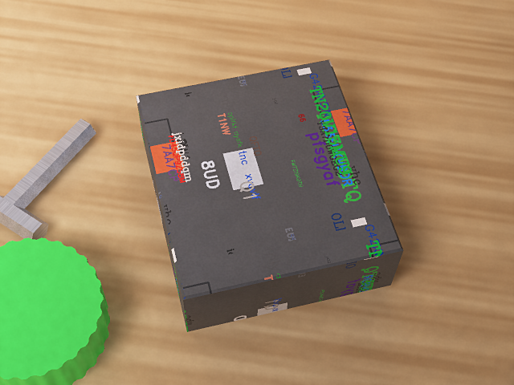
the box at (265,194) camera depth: 295 millimeters.
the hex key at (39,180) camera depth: 321 millimeters.
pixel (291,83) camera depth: 320 millimeters.
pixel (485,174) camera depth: 335 millimeters.
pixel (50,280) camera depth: 287 millimeters.
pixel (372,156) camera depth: 339 millimeters.
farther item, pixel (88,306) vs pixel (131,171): Pixel (131,171).
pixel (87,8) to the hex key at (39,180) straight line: 94 millimeters.
